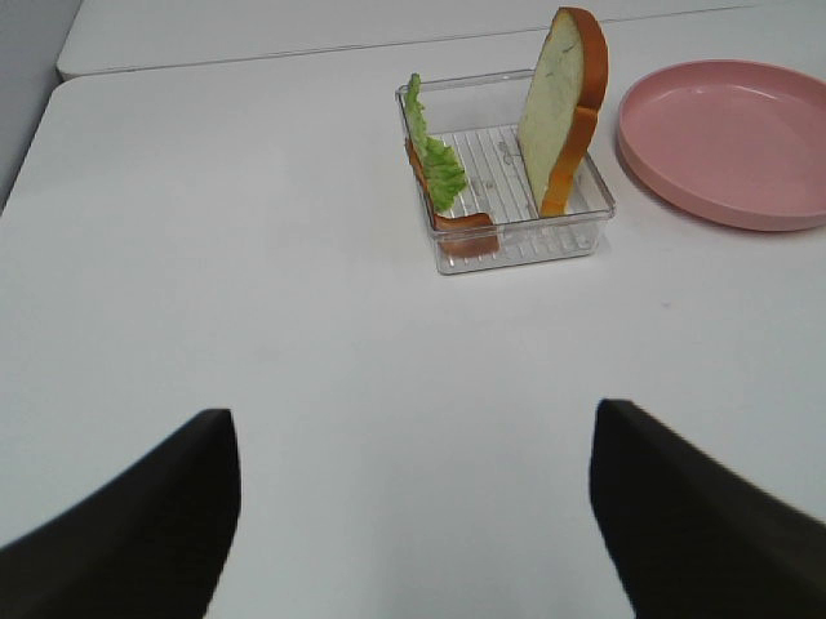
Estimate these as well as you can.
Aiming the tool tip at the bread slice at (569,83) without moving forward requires 11.7 cm right and 4.3 cm up.
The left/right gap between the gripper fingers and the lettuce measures 3.4 cm right.
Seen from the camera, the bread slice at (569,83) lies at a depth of 45.0 cm.
